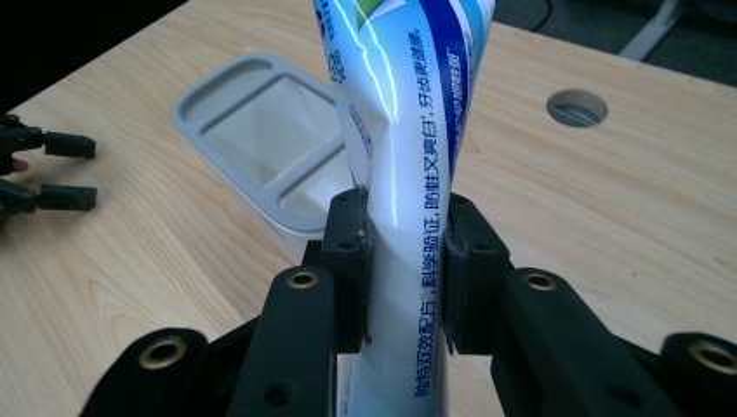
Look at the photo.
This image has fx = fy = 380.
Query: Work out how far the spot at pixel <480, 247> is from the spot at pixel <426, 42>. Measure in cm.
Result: 4.4
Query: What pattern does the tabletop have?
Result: Light wood grain
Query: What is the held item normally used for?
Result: It is toothpaste, used for cleaning teeth.
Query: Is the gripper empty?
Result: No, the gripper is holding a tube.
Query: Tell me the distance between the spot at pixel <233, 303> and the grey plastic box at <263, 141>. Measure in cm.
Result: 13.2
